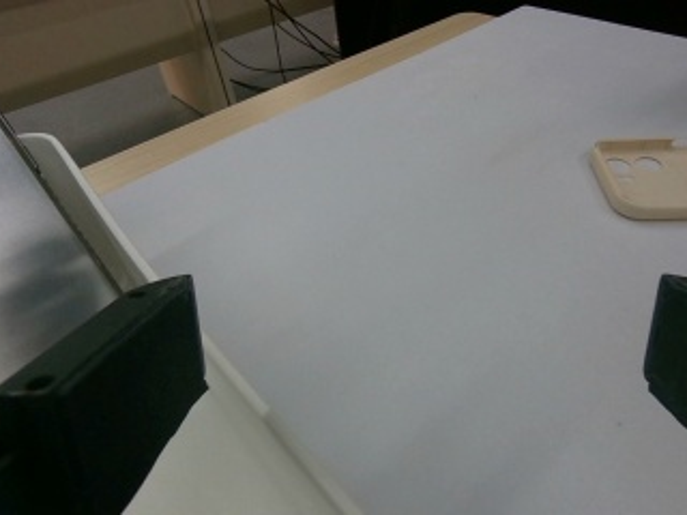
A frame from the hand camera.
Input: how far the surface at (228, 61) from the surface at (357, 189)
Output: Roughly 2.17 metres.
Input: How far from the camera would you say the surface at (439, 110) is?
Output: Roughly 0.41 metres.
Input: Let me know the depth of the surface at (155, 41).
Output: Roughly 1.53 metres.
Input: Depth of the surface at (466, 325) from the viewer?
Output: Roughly 0.24 metres.
